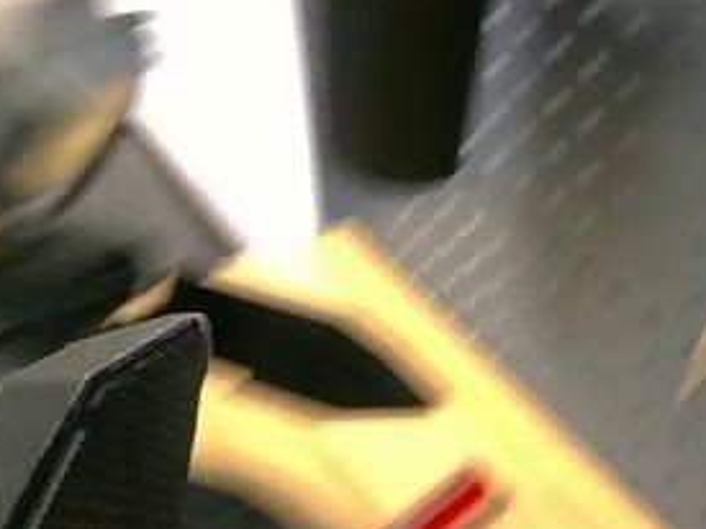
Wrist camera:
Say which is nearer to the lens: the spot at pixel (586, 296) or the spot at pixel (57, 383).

The spot at pixel (57, 383).

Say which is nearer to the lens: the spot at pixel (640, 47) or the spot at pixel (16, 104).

The spot at pixel (16, 104).

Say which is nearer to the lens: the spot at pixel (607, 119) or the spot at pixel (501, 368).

The spot at pixel (607, 119).

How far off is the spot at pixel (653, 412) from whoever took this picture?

18.0 inches.

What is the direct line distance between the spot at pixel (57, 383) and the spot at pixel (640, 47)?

13.4 inches.

